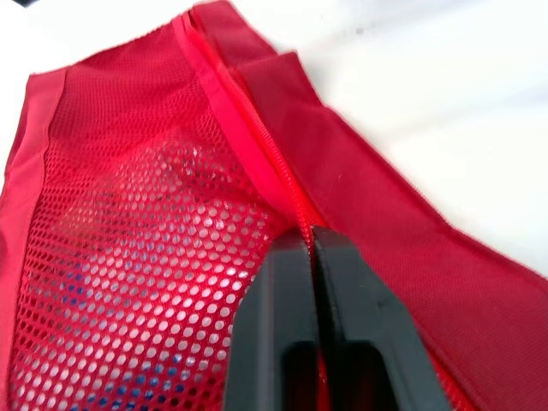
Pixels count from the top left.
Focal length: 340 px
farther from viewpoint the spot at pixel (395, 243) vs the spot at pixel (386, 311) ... the spot at pixel (395, 243)
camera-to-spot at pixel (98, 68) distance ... 0.234 m
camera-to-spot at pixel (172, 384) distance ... 0.093 m
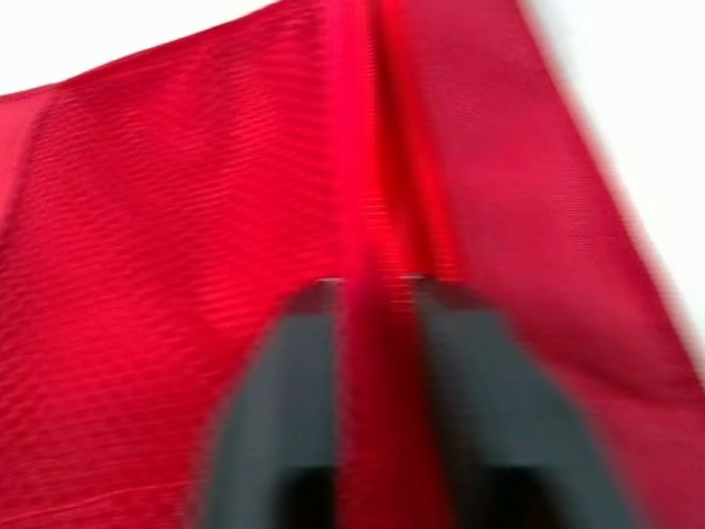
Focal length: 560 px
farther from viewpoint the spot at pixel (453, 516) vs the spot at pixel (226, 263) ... the spot at pixel (226, 263)
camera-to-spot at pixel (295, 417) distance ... 0.063 m
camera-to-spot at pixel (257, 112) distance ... 0.138 m
